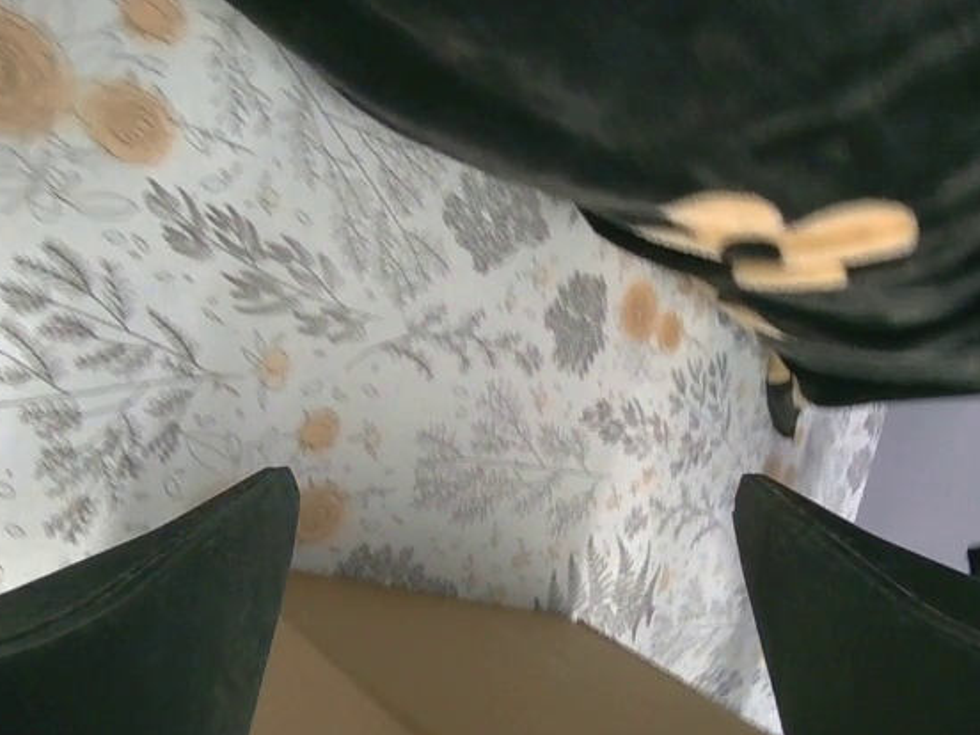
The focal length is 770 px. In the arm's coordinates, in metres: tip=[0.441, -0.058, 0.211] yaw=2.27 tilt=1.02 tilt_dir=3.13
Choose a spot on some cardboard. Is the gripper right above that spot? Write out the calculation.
Cardboard: at (446, 703)
Spot straight below the gripper: (132, 378)
Offset right in the picture ≈ 0.042 m
Offset up in the picture ≈ -0.096 m
Picture right, in the arm's axes = (cos(yaw), sin(yaw)) = (cos(2.27), sin(2.27)) = (-0.644, 0.765)
Picture up, in the arm's axes = (-sin(yaw), cos(yaw)) = (-0.765, -0.644)
Move = offset right * picture right + offset up * picture up = 0.042 * (-0.644, 0.765) + (-0.096) * (-0.765, -0.644) = (0.046, 0.094) m
New position = tip + move = (0.441, -0.058) + (0.046, 0.094) = (0.487, 0.036) m
Distance to move = sqrt(0.046^2 + 0.094^2) = 0.105 m
Lined up (within 0.02 m)? 0.105 >= 0.02, so no
